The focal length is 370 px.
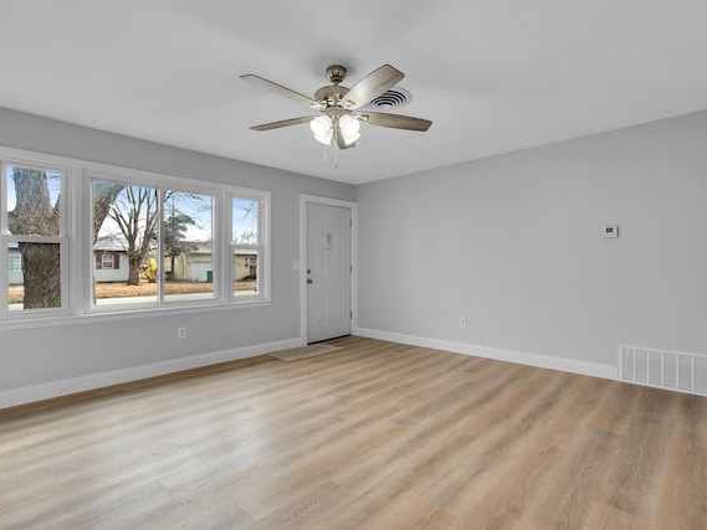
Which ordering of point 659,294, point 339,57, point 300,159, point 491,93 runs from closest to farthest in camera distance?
point 339,57
point 491,93
point 659,294
point 300,159

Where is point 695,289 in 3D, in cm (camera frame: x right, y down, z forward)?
(305, 22, 318)

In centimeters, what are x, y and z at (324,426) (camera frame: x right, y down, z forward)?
(-21, 119, 276)

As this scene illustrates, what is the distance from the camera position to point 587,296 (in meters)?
3.80

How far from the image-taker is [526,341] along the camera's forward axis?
4.25 metres

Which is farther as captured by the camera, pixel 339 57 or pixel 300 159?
pixel 300 159

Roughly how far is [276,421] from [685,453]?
2728mm

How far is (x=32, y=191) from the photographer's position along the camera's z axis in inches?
135

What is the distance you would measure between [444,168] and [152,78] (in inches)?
139

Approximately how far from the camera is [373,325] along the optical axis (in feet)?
19.4

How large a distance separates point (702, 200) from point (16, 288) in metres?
6.00

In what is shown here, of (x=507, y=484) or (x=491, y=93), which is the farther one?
(x=491, y=93)

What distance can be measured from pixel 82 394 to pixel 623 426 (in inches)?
178

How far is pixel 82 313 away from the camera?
3.63 m

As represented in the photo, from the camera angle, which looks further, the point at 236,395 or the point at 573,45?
the point at 236,395

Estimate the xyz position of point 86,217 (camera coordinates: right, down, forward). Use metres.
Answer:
(-2.53, -0.45, 3.67)

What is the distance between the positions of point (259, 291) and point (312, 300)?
0.87 m

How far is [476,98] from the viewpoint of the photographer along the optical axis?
2.91 meters

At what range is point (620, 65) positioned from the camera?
2.39 metres

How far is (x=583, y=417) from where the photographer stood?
110 inches

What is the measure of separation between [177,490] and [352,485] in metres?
0.93

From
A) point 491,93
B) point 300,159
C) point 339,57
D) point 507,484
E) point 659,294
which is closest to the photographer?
point 507,484

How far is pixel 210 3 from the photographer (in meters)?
1.90
